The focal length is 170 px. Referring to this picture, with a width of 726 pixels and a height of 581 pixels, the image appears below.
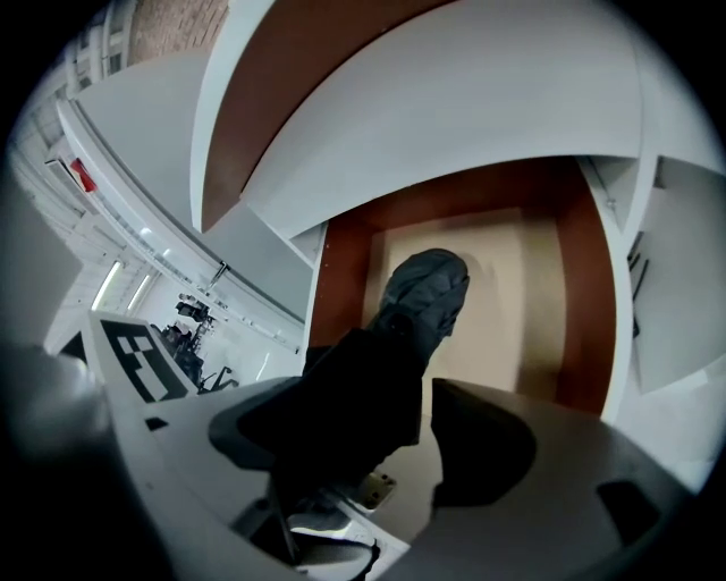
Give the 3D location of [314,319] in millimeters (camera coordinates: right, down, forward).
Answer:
(-63, 34, 215)

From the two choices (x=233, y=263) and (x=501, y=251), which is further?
(x=233, y=263)

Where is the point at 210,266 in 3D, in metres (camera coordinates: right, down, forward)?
(-0.378, -0.067, 0.337)

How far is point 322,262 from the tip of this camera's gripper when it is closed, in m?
0.157

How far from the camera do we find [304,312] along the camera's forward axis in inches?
22.06

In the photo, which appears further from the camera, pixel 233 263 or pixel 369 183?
pixel 233 263

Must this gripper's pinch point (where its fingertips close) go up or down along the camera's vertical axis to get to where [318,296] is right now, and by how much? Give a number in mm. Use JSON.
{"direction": "up", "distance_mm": 48}

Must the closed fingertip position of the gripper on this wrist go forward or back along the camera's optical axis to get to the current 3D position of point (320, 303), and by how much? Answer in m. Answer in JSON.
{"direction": "forward", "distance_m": 0.115}

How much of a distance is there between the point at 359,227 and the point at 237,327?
2.521m

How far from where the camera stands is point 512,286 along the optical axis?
0.499 feet

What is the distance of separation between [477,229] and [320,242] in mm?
208

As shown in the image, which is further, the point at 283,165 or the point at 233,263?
the point at 233,263

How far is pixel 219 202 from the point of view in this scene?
4.67 inches

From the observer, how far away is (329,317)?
23.4 cm

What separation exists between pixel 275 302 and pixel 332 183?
18.03 inches

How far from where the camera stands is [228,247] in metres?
0.372

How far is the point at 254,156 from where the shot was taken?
3.85 inches

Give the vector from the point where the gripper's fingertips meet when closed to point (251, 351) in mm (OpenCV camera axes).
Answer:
(-1136, 536, 1403)

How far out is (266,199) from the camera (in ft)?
0.489

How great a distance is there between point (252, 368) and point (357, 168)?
1867mm

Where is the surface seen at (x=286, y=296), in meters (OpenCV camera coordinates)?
(-0.243, 0.011, 0.511)

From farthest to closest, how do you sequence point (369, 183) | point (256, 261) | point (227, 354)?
1. point (227, 354)
2. point (256, 261)
3. point (369, 183)

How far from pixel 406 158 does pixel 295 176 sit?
88 mm

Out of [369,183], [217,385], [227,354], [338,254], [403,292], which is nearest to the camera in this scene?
[369,183]

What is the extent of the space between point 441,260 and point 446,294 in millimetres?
35

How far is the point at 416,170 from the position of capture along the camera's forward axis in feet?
0.276

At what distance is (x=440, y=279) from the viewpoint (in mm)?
143
